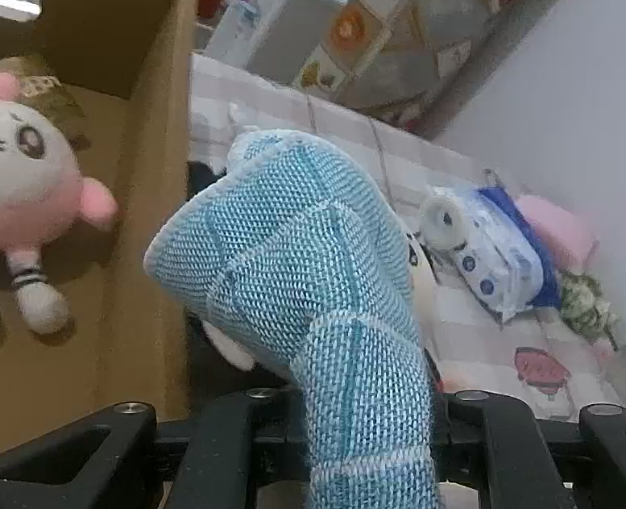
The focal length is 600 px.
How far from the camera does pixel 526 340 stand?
501mm

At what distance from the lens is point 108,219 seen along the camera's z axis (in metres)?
0.315

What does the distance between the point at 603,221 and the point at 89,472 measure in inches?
26.11

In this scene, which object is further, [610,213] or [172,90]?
[610,213]

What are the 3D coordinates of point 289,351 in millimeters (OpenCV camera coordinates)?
(-5, 19, 116)

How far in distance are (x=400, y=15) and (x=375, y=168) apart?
0.328 m

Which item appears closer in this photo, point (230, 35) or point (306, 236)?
point (306, 236)

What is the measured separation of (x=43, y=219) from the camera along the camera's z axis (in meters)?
0.286

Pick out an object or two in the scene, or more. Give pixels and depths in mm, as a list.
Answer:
- limp blue knitted cloth [320, 275]: 116 mm

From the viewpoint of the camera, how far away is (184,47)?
326 mm

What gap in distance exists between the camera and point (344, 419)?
0.099m

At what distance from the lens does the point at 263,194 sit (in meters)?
0.126

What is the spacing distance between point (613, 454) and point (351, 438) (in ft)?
0.137

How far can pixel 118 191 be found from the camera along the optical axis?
362mm

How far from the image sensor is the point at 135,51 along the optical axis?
40.8 centimetres

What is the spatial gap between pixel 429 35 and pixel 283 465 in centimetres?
75.5

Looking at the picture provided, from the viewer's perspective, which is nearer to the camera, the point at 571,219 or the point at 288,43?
the point at 571,219

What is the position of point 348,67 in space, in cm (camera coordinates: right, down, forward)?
(4.8, -26.7, 84.0)
